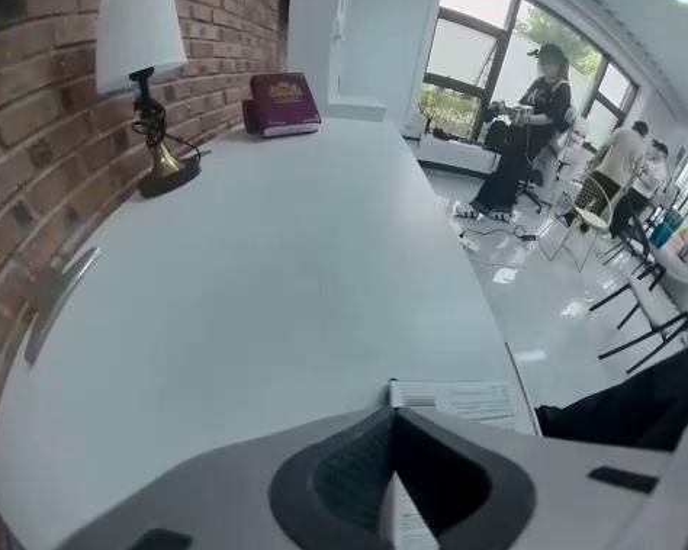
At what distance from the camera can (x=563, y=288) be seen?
1.153 meters

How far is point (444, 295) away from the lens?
19.7 centimetres

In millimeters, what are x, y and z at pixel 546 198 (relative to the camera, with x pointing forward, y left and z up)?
(2130, -2689, 1161)

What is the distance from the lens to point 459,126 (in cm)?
238.5

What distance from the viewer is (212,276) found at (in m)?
0.218

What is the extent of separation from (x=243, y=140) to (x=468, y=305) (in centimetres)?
71.6

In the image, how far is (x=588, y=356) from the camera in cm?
75.8

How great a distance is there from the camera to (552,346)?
84.2 cm

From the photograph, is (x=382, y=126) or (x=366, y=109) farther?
(x=366, y=109)

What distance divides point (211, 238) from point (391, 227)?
22.5 cm

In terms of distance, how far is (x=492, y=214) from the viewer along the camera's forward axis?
5.770 feet

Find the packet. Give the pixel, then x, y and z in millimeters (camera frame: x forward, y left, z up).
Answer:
(463,401), at (128, -85, -94)

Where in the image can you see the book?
(280, 103)

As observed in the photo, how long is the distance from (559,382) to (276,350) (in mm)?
1353

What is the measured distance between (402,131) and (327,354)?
1.588 m

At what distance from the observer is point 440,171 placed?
2.481 meters

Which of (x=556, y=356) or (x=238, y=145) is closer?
(x=238, y=145)

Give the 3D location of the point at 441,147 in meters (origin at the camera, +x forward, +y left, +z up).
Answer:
(2.331, -1.132, 1.620)

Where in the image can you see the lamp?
(137, 48)
